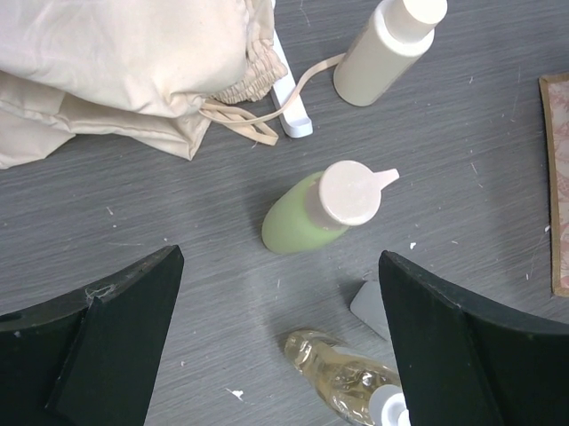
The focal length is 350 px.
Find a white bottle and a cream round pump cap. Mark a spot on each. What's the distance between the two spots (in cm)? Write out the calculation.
White bottle: at (397, 35), depth ≈ 34.1 cm
Cream round pump cap: at (350, 188), depth ≈ 25.0 cm
Difference in the image plane ≈ 17.2 cm
Depth difference = 34.1 − 25.0 = 9.1 cm
Total distance = √(difference in the image plane² + depth difference²) = √(17.2² + 9.1²) = 19.5 cm
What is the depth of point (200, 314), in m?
0.39
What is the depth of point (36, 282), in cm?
35.7
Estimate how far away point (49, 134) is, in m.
0.36
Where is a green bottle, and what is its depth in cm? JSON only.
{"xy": [334, 200], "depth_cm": 24.6}
